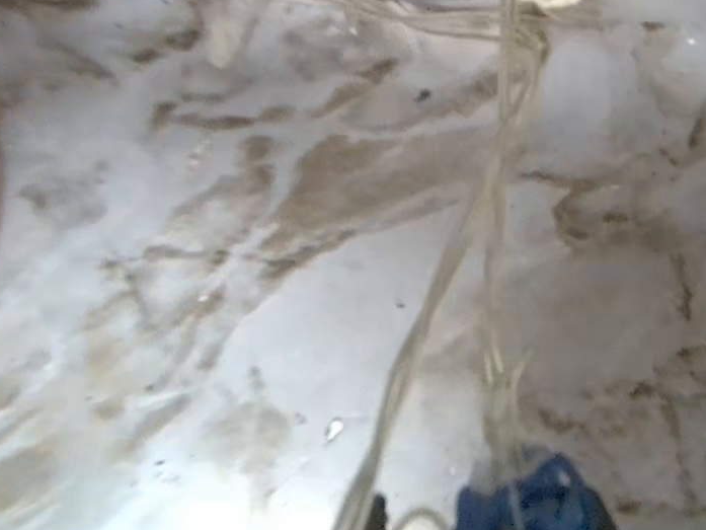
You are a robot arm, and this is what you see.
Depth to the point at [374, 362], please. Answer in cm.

~13.8 centimetres.

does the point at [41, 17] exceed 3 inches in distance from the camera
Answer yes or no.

Yes.

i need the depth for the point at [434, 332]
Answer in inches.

~5.3 inches.

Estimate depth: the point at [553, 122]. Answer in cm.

~12.3 centimetres.

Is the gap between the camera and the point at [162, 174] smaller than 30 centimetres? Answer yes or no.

Yes.

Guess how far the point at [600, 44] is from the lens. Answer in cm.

~11.9 centimetres.

